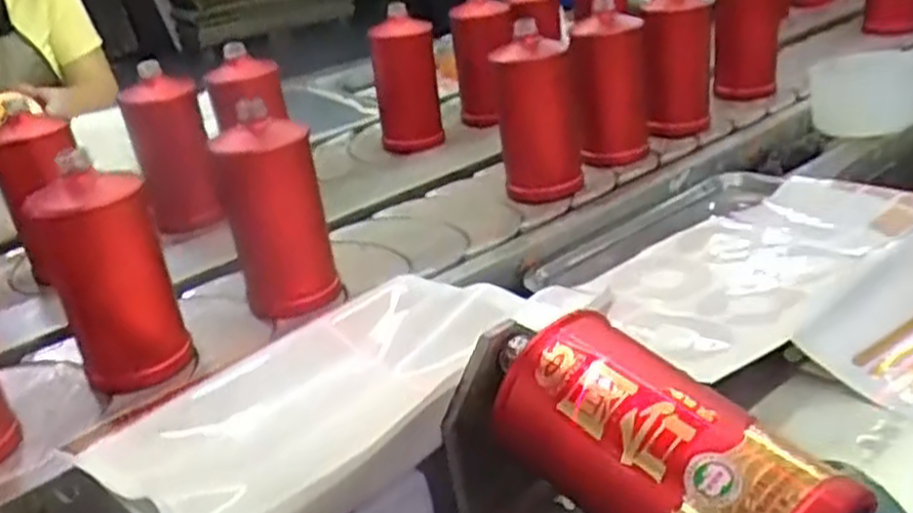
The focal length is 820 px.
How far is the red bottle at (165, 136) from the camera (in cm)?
95.0
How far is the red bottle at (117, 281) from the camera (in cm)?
66.3
